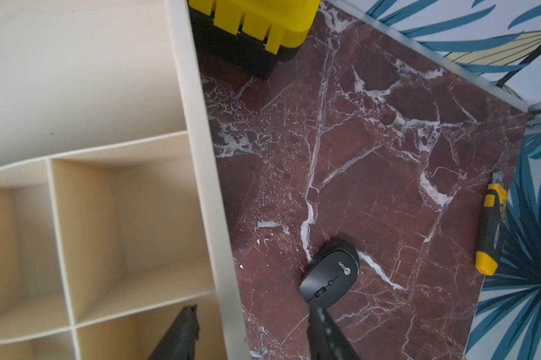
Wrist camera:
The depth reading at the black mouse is 36.3 centimetres.
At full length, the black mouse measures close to 9.8 centimetres.
